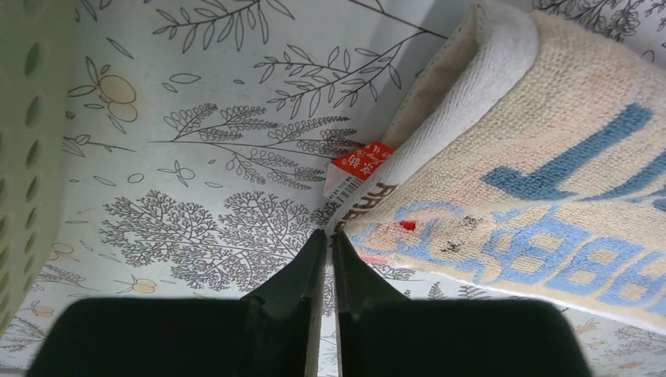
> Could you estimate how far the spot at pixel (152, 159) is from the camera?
Roughly 4.9 in
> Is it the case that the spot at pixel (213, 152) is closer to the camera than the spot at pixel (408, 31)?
No
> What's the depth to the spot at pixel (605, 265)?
Roughly 6.9 in
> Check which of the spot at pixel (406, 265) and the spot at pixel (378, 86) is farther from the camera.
The spot at pixel (406, 265)
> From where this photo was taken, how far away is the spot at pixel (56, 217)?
Roughly 5.5 in
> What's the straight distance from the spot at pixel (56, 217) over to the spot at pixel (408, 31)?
Roughly 6.1 in
